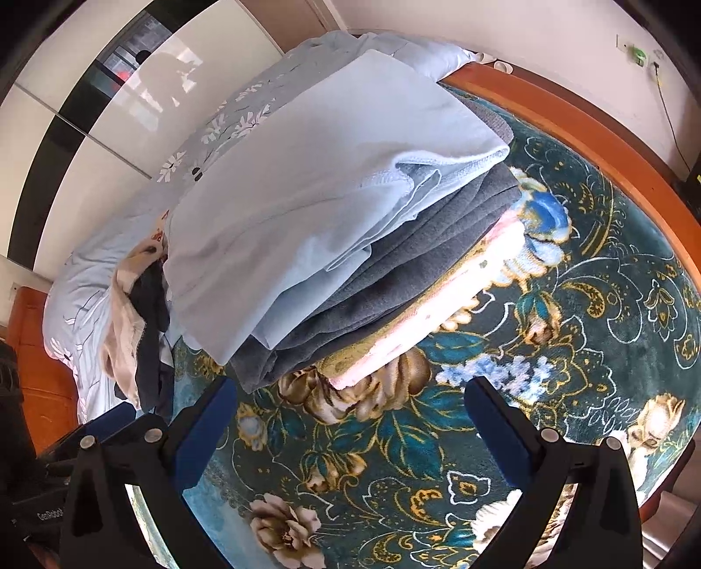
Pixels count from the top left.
more distant: the dark grey fleece garment at pixel (394, 280) or the folded light blue cotton garment at pixel (316, 193)	dark grey fleece garment
the spot at (449, 128) or the pink fluffy garment at pixel (443, 302) nearer camera	spot at (449, 128)
range the folded light blue cotton garment at pixel (316, 193) to the pink fluffy garment at pixel (443, 302) (cm)	17.9
estimated depth of the spot at (169, 126) (cm)	90.5
nearest pick (the spot at (396, 351), the spot at (303, 385))	spot at (396, 351)
